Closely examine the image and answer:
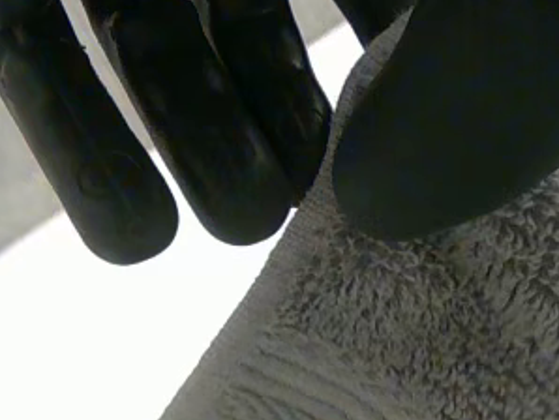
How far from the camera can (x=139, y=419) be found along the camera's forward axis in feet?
1.240

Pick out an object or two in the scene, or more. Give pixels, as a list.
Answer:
- towel (509, 417)

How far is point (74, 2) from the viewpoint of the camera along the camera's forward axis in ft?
2.050

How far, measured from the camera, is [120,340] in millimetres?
449

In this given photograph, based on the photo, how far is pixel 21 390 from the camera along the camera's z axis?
44.7 cm

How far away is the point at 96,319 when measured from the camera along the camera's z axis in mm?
480

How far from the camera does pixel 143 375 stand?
1.339ft

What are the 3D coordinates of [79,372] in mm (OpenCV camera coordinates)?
(-118, 97, 439)

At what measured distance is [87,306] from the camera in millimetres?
498

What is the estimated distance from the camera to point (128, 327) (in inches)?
18.00

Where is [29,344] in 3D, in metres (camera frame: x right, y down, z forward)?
(-0.164, 0.089, 0.491)
